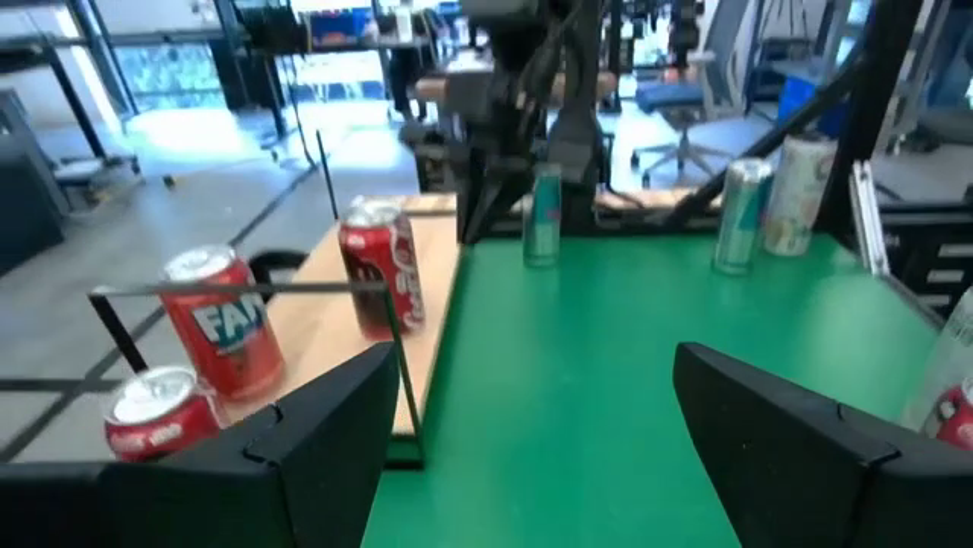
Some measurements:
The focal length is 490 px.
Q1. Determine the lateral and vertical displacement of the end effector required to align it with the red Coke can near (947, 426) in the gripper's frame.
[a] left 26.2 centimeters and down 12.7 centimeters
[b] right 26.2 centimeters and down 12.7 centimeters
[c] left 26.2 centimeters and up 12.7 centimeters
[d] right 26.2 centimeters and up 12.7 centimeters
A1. [b] right 26.2 centimeters and down 12.7 centimeters

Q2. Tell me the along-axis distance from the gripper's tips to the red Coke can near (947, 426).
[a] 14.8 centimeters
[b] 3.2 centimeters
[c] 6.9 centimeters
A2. [a] 14.8 centimeters

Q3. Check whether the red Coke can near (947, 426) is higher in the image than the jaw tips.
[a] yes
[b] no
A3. [b] no

